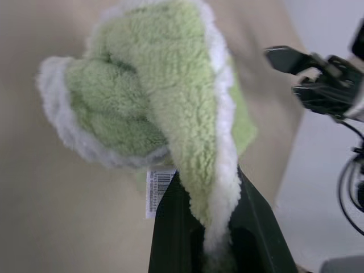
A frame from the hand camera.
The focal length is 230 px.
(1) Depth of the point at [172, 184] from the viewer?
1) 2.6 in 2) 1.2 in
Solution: 1) 2.6 in
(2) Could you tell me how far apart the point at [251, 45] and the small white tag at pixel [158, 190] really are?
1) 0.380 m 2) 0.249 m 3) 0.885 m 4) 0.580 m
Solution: 1) 0.380 m
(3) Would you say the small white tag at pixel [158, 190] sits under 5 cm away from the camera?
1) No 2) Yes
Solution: 1) No
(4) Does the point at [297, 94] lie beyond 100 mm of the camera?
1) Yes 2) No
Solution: 1) Yes
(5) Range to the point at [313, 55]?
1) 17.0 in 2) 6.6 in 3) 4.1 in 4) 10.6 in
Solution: 4) 10.6 in
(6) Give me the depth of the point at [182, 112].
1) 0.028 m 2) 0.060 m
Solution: 2) 0.060 m
